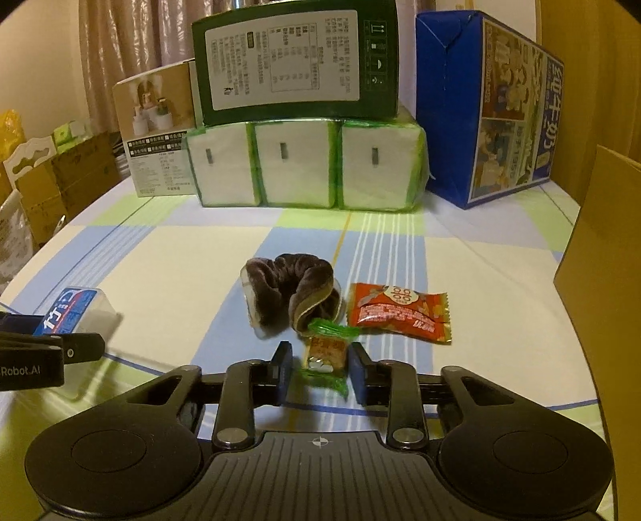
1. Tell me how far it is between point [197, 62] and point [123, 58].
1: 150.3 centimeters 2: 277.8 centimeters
1
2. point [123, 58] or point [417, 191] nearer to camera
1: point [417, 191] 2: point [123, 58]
1
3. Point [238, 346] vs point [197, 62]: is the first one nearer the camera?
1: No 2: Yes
2
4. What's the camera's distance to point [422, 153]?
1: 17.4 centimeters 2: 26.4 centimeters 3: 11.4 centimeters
2
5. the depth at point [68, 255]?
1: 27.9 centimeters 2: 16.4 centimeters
1
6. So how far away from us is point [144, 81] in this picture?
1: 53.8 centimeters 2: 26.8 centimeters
2
